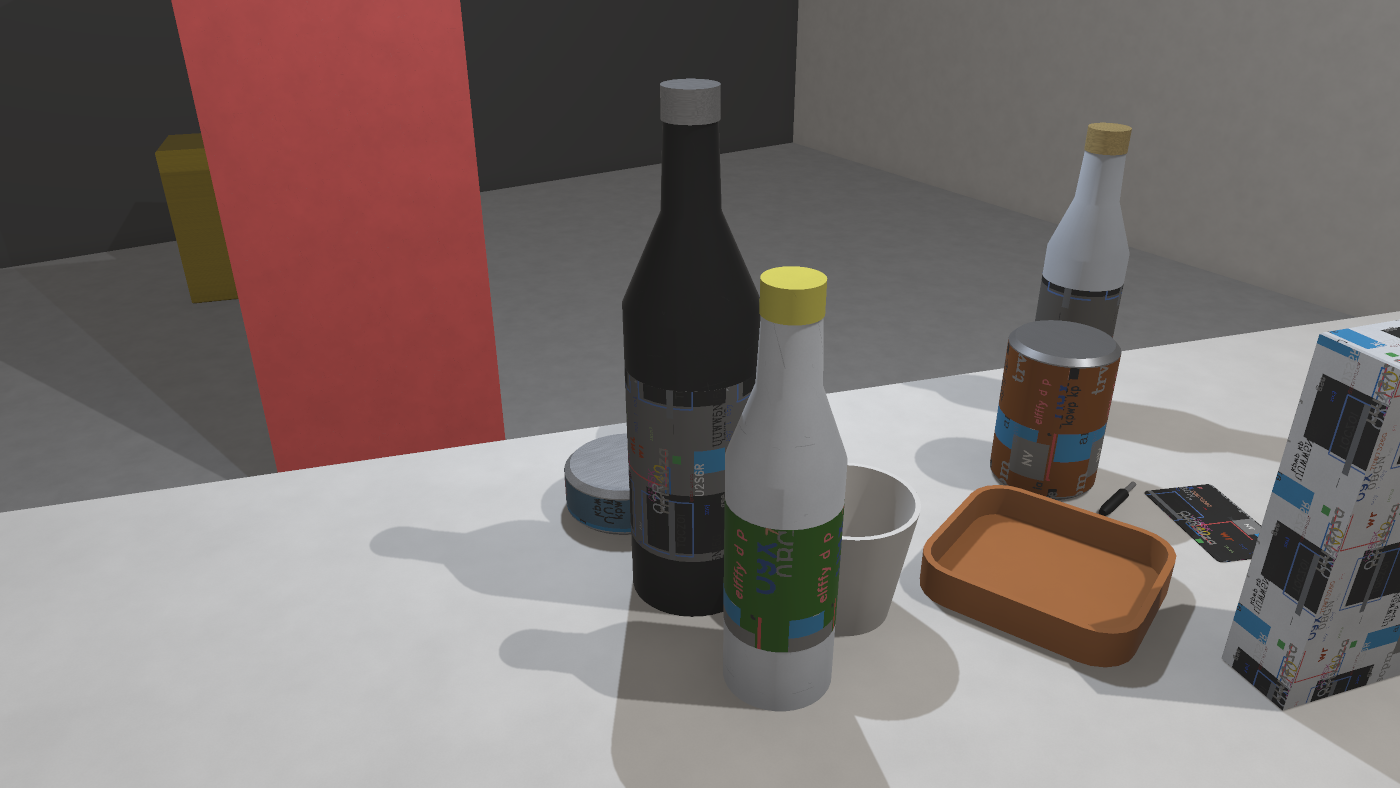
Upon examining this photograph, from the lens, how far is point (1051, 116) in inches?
144.00

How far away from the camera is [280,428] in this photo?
1962 millimetres

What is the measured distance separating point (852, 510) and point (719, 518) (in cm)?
9.3

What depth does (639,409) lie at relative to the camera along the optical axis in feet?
1.80

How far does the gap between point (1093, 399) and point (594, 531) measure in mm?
346

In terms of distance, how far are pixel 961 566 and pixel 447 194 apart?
1.46m

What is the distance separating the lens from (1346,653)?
0.52m

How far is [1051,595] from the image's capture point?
60.9 cm

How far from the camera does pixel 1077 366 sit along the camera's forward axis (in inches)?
25.88

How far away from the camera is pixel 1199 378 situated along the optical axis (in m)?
0.88

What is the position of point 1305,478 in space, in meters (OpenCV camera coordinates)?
(0.297, 0.041, 0.492)

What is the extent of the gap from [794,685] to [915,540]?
181mm

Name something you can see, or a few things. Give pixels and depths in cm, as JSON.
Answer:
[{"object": "can", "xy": [1054, 407], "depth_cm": 67.3}, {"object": "bottle", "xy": [686, 364], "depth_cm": 52.1}]

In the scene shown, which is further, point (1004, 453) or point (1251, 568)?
point (1004, 453)

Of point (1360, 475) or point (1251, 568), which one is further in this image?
point (1251, 568)

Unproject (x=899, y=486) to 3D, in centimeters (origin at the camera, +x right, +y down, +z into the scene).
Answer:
(11.7, 5.4, 58.9)

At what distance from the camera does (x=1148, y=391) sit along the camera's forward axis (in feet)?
2.82

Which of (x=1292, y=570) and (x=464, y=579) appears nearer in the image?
(x=1292, y=570)
